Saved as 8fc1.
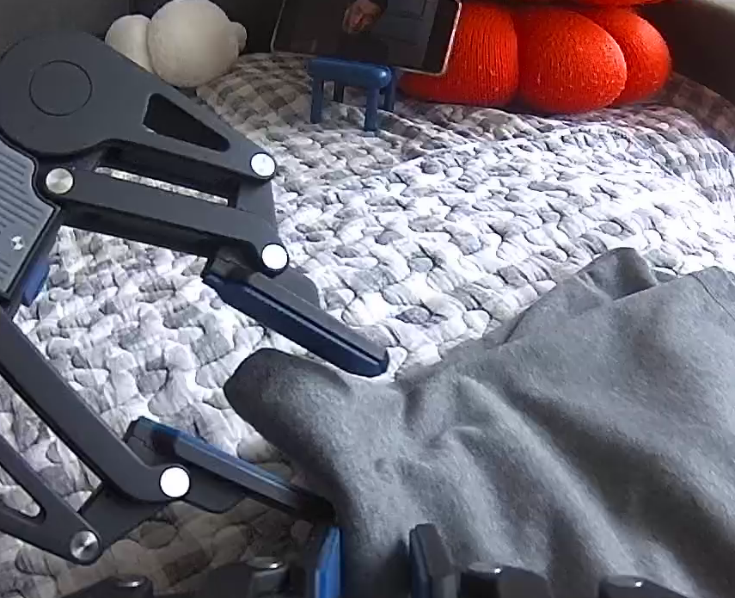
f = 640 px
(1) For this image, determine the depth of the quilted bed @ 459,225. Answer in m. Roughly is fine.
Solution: I'd estimate 0.38 meters.
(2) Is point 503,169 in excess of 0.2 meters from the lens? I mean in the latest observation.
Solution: Yep
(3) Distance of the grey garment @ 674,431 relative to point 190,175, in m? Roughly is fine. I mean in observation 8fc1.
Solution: They're about 0.19 meters apart.
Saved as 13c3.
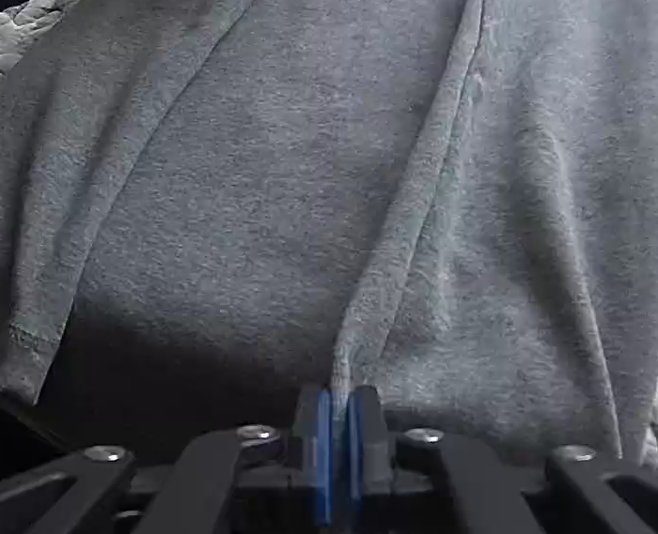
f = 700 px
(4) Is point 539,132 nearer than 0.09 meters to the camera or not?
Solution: Nope
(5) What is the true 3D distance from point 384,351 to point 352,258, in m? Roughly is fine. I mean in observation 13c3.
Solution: That's roughly 0.03 meters.
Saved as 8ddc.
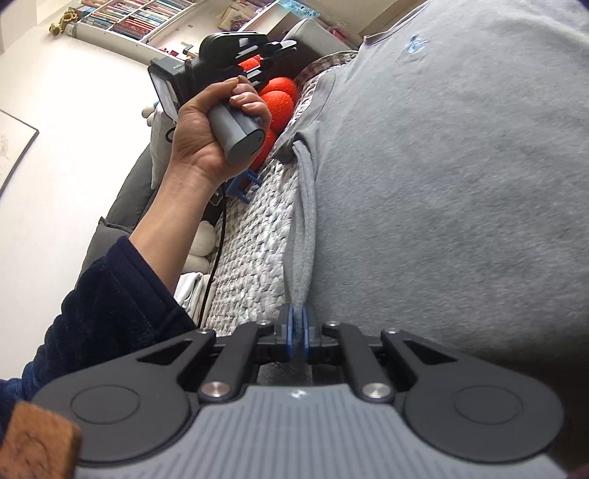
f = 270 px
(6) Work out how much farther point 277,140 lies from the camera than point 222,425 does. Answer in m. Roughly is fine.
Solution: Something like 0.58 meters.
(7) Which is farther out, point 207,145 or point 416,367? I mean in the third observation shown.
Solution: point 207,145
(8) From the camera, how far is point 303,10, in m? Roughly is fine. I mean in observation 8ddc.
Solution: Roughly 1.29 meters from the viewpoint.
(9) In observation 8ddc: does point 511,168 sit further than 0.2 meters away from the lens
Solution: Nope
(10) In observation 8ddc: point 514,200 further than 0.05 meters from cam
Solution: Yep
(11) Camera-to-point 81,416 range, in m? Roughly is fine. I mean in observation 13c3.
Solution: Close to 0.19 meters.
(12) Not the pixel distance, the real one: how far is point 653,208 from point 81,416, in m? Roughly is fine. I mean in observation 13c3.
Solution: Best guess: 0.18 meters.
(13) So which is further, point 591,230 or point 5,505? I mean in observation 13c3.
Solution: Point 591,230.
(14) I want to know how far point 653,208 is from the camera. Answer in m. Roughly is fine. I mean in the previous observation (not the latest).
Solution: I'd say 0.18 meters.
